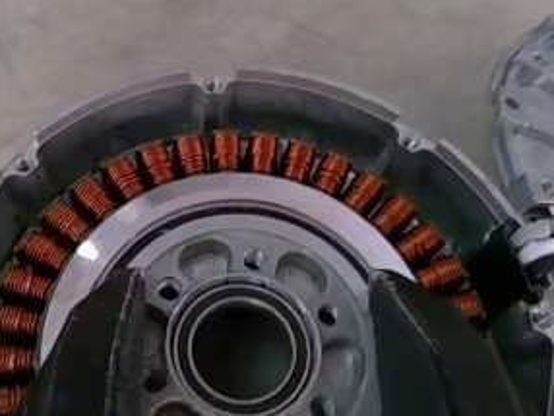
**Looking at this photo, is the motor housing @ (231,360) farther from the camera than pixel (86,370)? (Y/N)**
Y

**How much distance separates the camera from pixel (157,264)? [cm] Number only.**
10.6

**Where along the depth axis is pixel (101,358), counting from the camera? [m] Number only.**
0.076

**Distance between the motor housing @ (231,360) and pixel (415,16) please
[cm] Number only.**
10.8

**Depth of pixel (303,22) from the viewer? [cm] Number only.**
17.7

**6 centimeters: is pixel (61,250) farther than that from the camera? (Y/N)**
Y

